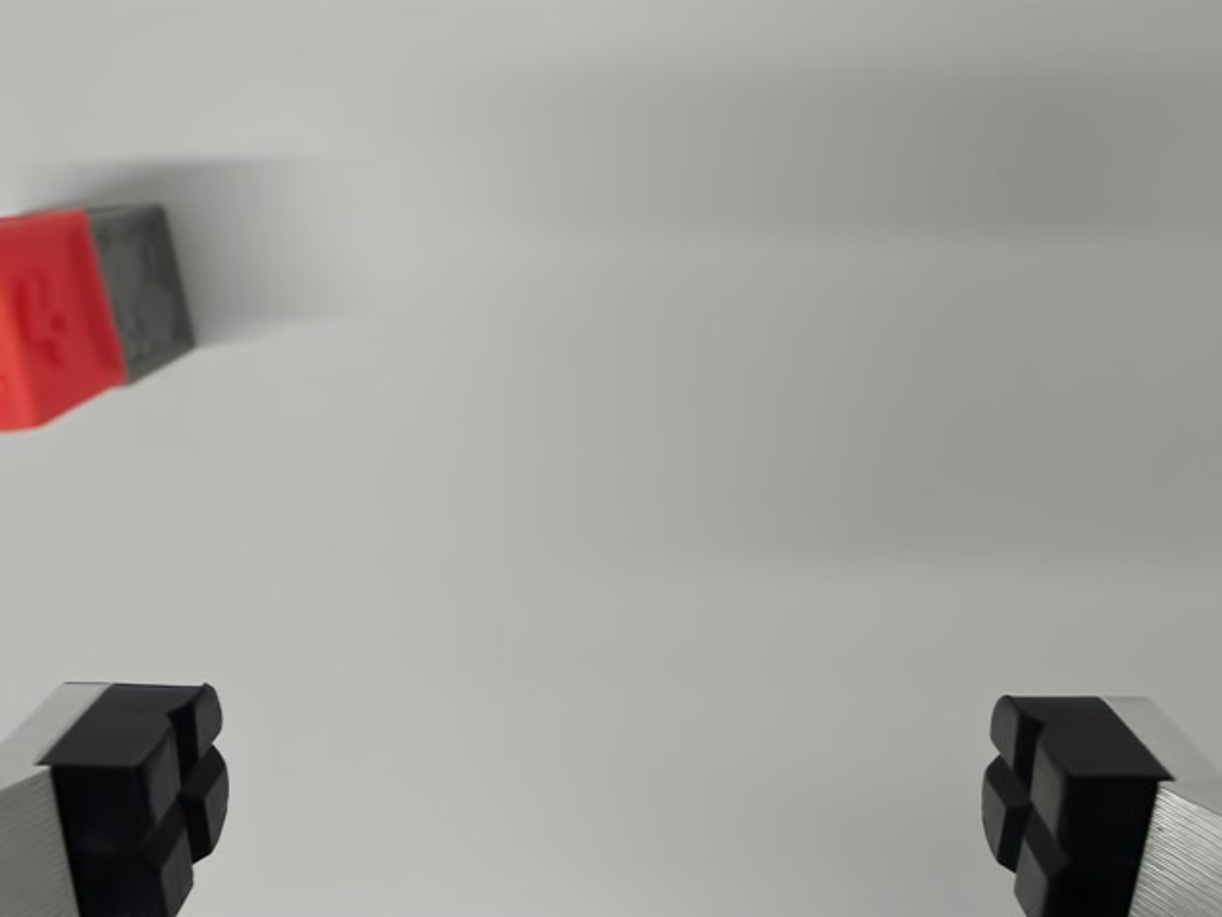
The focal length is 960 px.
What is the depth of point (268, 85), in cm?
33.3
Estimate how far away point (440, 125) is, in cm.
33.7
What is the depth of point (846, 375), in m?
0.365
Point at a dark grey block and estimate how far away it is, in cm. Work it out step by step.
Location: (134, 243)
Edge pixels: (124, 206), (162, 366)
Span in pixels = √((162 - 124)² + (366 - 206)²) = 164 px
Real span ≈ 5.4 cm
Depth = focal length · real span / span in pixels = 960 · 5.4 / 164 = 31.6 cm
